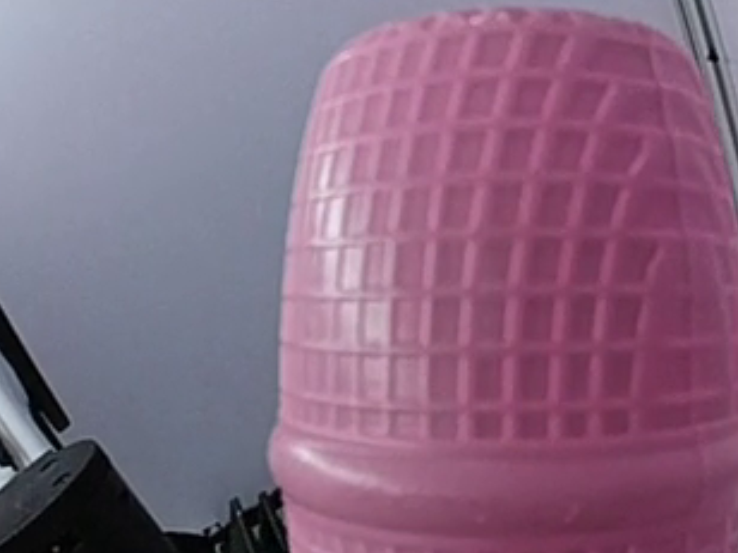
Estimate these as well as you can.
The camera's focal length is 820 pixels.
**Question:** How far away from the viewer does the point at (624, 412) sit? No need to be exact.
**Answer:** It's about 5 cm away.

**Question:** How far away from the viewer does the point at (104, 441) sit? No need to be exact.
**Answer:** It's about 88 cm away.

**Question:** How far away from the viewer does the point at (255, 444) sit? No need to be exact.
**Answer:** It's about 91 cm away.

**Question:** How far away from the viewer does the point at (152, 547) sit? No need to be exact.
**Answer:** It's about 21 cm away.

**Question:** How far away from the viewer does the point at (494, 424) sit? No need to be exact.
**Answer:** It's about 5 cm away.

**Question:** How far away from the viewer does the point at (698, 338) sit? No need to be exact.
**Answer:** It's about 6 cm away.

